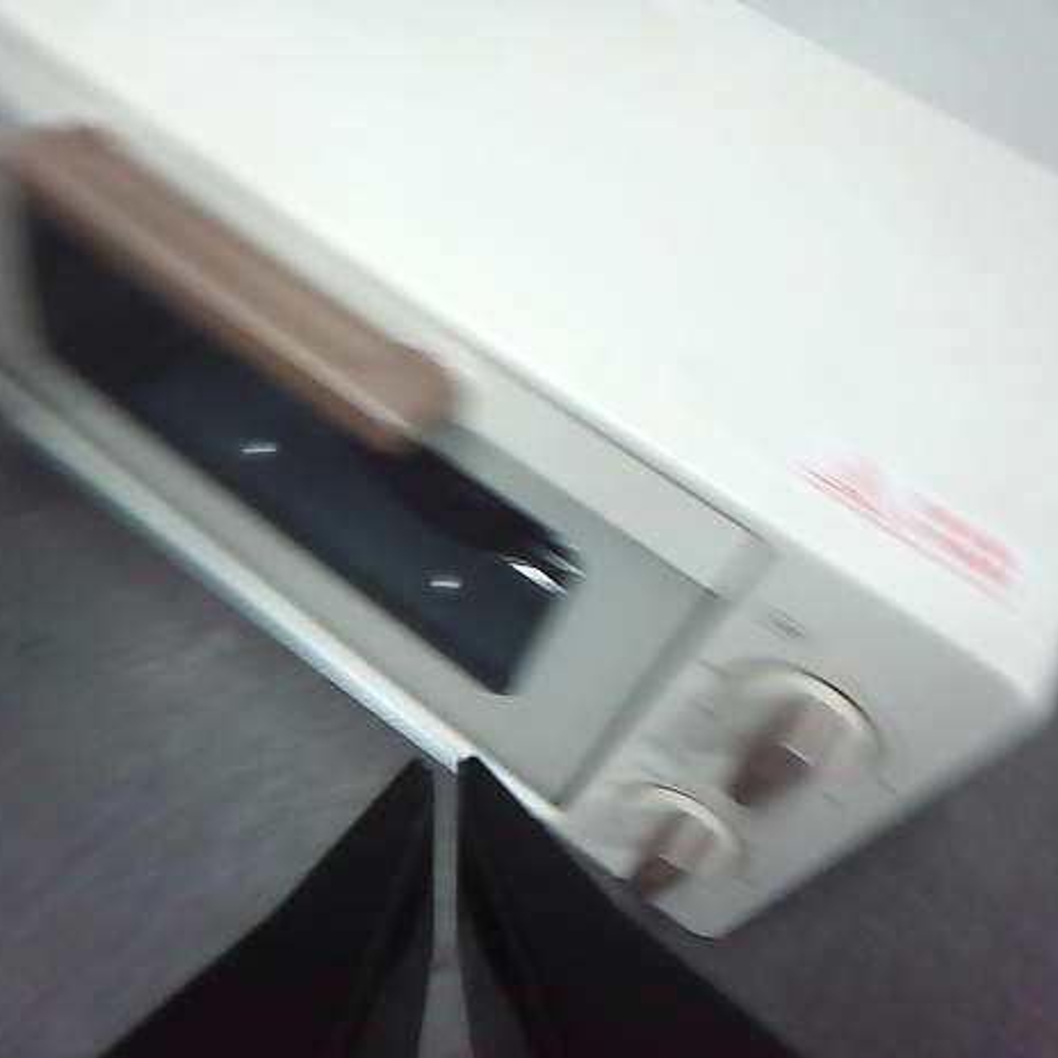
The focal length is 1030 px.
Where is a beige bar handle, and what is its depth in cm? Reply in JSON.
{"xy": [368, 381], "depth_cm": 23.6}
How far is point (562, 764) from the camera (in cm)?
33.3
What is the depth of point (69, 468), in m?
0.425
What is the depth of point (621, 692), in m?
0.287
